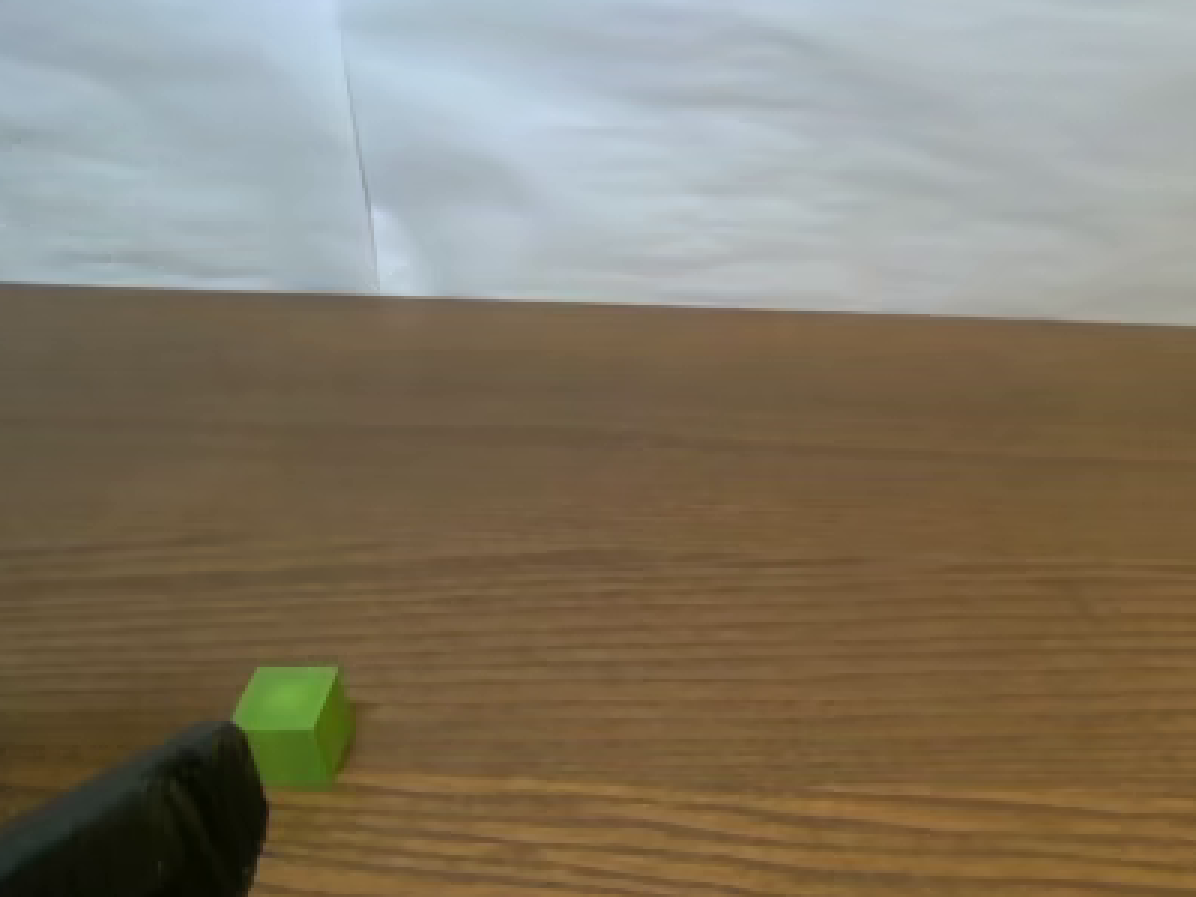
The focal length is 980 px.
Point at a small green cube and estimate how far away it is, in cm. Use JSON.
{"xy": [297, 713], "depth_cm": 30.0}
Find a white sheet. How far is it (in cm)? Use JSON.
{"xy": [64, 94], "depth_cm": 57.0}
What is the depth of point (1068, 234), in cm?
60.3
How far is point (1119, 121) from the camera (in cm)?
56.4
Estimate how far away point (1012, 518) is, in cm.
44.2
